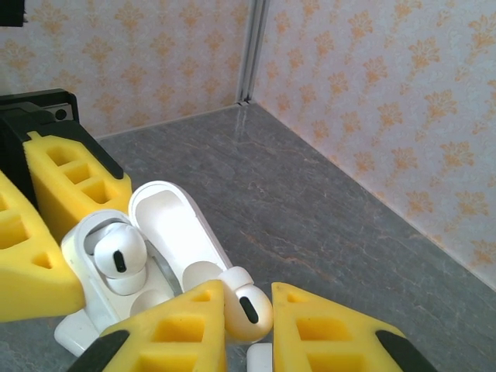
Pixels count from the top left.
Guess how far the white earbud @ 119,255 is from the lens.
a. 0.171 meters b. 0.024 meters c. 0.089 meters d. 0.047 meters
c
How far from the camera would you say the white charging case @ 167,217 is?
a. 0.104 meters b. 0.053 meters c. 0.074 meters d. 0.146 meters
a
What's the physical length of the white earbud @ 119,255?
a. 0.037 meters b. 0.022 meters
b
